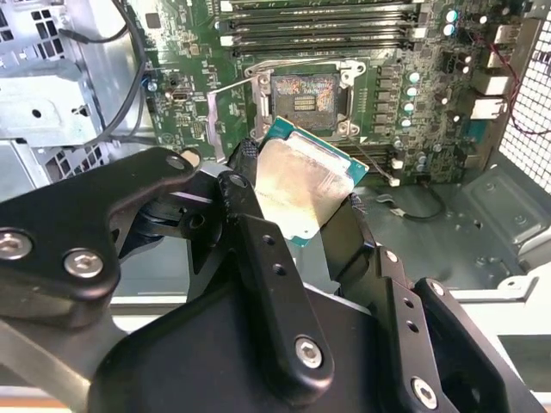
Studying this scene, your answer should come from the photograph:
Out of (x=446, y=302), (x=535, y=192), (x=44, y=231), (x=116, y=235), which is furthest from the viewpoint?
(x=535, y=192)

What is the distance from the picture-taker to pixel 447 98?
294mm

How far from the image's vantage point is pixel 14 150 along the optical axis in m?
0.250

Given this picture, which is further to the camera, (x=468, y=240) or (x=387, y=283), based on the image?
(x=468, y=240)

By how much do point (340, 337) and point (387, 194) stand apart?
11.31 inches

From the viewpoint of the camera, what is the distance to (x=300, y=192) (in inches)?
5.73

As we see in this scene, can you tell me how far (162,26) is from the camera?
273mm

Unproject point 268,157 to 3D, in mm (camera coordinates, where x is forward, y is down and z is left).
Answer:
(137, -19, 2)

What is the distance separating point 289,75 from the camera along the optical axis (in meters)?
0.290

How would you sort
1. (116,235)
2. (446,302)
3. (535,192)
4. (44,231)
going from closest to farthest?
(44,231), (116,235), (446,302), (535,192)

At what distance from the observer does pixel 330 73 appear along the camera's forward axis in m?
0.289

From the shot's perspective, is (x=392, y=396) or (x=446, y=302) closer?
(x=392, y=396)

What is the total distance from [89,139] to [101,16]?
0.117 meters

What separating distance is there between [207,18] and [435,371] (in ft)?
0.927

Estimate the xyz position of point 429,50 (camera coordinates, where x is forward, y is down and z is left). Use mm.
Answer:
(278, -127, -128)

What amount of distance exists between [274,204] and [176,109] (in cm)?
20.6

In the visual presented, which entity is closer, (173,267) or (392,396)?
(392,396)

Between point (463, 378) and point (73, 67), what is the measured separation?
276mm

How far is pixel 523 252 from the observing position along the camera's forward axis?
23.0 centimetres

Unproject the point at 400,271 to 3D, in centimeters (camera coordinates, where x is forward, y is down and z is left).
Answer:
(11.2, 2.2, -4.2)

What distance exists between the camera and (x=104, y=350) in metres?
0.058

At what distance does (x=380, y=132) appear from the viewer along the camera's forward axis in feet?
1.031

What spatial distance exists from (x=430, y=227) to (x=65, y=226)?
0.978ft
